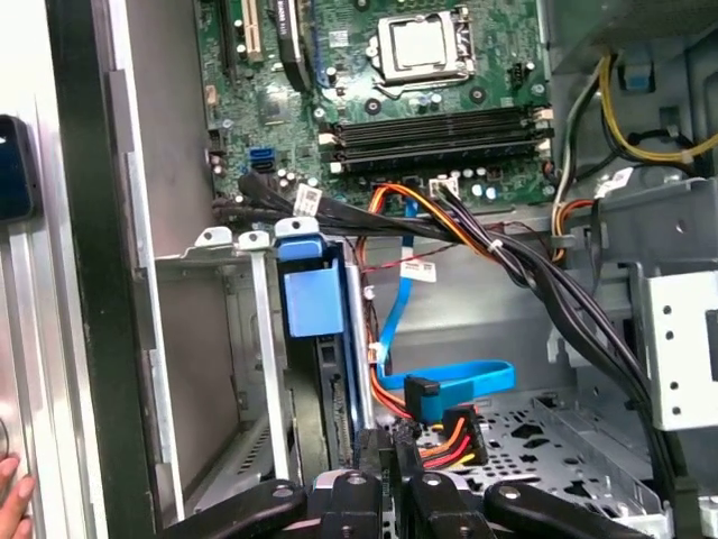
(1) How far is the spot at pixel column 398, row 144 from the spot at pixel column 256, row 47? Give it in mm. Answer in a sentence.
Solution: The distance from the spot at pixel column 398, row 144 to the spot at pixel column 256, row 47 is 118 mm.
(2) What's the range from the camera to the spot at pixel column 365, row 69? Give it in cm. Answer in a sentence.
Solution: From where the picture was taken, the spot at pixel column 365, row 69 is about 32 cm away.
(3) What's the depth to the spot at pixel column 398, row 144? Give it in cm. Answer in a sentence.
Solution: The range from the camera to the spot at pixel column 398, row 144 is 31 cm.
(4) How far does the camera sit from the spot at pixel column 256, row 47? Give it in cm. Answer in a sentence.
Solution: Looking through the camera, the spot at pixel column 256, row 47 is about 30 cm away.
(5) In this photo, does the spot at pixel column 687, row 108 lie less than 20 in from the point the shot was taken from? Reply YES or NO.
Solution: YES
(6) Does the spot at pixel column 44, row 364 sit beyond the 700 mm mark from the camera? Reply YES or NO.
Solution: NO
